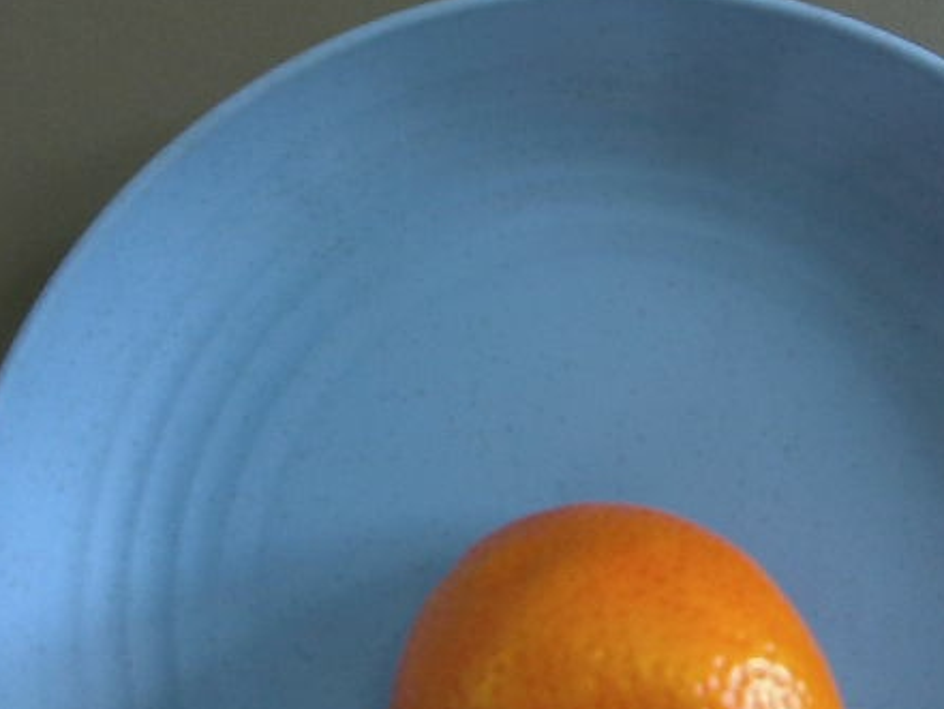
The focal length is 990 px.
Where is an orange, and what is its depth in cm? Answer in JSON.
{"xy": [623, 637], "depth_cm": 12.4}
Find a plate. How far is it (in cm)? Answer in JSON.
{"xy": [486, 251], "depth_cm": 19.1}
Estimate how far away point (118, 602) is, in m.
0.18
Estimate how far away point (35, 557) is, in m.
0.18
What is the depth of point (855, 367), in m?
0.18
